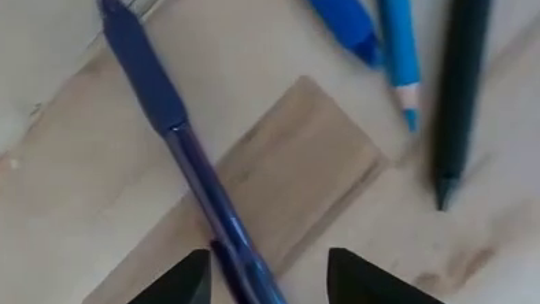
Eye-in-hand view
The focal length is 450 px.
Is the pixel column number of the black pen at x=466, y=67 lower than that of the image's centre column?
No.
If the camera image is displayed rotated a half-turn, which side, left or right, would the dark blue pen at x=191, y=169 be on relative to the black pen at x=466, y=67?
Right.
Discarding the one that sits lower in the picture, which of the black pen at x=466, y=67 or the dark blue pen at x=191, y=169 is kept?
The black pen.
